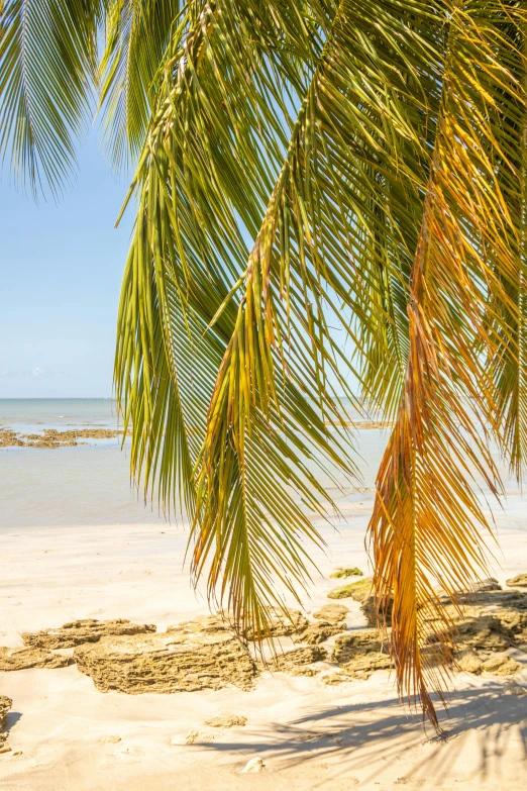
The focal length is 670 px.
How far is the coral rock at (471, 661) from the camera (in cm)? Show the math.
Edges: (457, 662), (482, 662)
Real size ≈ 14.8 cm
Apparent size = 482 - 457 = 25 px
Distance from the camera = focal length * real size / apparent size = 670 * 14.8 / 25 = 396.6 cm
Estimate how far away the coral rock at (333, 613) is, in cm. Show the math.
Edges: (313, 613), (347, 614)
Real size ≈ 24.7 cm
Apparent size = sqrt((347 - 313)^2 + (614 - 613)^2) = 34 px
Distance from the camera = focal length * real size / apparent size = 670 * 24.7 / 34 = 486.7 cm
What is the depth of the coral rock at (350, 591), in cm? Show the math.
Edges: (328, 598), (372, 580)
Real size ≈ 38.1 cm
Apparent size = sqrt((372 - 328)^2 + (598 - 580)^2) = 48 px
Distance from the camera = focal length * real size / apparent size = 670 * 38.1 / 48 = 531.8 cm
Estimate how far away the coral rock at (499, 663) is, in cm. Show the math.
Edges: (481, 665), (521, 665)
Real size ≈ 23.0 cm
Apparent size = 521 - 481 = 40 px
Distance from the camera = focal length * real size / apparent size = 670 * 23.0 / 40 = 385.2 cm
